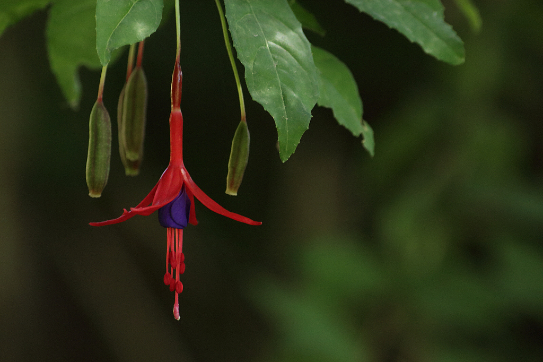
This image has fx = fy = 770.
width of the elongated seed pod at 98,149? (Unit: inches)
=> 0.2 inches
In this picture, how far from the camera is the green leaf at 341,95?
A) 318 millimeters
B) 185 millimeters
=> B)
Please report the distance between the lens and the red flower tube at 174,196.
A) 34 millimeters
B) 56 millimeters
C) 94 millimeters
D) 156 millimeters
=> D)
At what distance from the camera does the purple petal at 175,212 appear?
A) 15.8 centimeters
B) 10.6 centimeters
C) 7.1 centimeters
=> A)
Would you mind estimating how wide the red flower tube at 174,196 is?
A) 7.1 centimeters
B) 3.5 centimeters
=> B)
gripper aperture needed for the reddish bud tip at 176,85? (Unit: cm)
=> 0.2 centimeters
